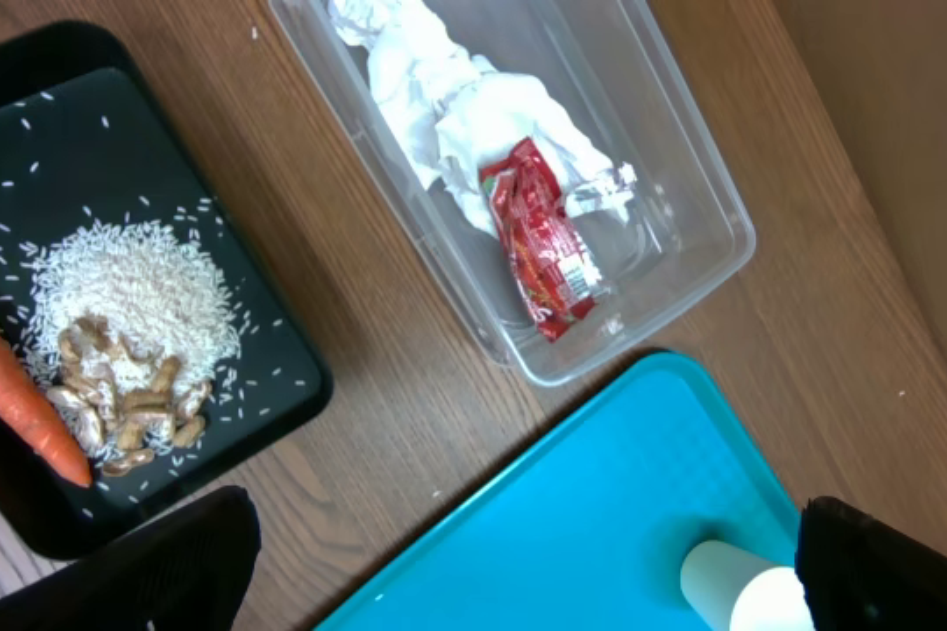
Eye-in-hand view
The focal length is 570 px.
Question: The black tray seen at <113, 165> would vanish from the frame earliest under a pan in which direction, right or left?
[A] right
[B] left
Answer: A

Question: Swinging the camera right or left would put the black tray seen at <113, 165> closer to the centre of view. Which is it?
[A] right
[B] left
Answer: B

